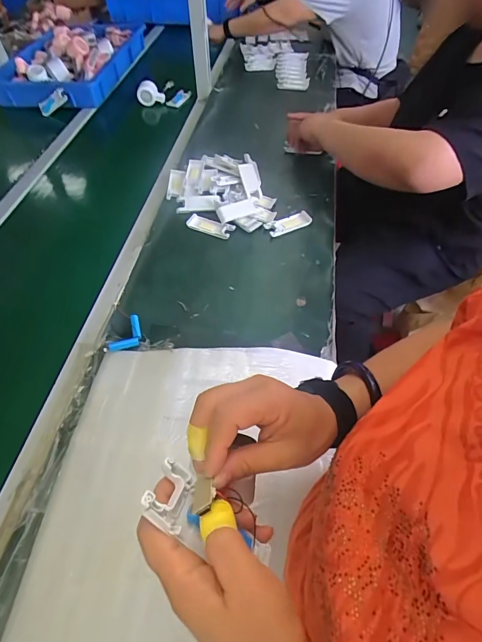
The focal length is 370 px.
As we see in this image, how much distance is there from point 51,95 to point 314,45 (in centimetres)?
94.9

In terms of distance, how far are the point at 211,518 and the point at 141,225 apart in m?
0.705

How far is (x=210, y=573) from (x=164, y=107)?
1.278 metres

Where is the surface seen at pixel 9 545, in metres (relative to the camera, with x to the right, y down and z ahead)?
(-0.290, 0.282, 0.465)

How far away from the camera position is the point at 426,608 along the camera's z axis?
0.189m

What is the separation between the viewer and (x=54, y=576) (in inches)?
17.21

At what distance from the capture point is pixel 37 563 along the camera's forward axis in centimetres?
45.0

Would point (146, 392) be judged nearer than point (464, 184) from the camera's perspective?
Yes

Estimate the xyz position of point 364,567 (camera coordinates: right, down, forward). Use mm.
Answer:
(73, 146, 220)

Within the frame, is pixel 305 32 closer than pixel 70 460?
No

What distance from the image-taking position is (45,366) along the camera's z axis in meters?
0.845

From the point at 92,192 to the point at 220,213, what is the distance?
757 mm

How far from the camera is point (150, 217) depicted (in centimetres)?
82.7

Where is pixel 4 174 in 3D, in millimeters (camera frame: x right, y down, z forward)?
(-895, -556, 1404)

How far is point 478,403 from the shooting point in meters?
0.215

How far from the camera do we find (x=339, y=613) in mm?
210

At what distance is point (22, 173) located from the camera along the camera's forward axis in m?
1.355

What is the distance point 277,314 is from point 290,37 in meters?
1.299

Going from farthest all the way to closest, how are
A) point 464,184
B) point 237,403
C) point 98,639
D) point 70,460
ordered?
point 464,184, point 70,460, point 98,639, point 237,403

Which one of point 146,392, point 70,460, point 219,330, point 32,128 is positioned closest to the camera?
point 70,460

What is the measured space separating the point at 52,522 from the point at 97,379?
0.209 metres

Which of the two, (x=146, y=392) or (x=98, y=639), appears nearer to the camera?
(x=98, y=639)

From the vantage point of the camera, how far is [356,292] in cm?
95.3
